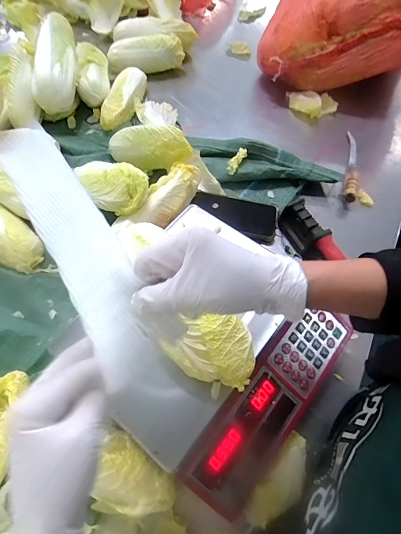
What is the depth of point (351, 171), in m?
0.652
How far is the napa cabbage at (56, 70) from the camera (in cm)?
71.2
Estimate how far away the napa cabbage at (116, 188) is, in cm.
57.5
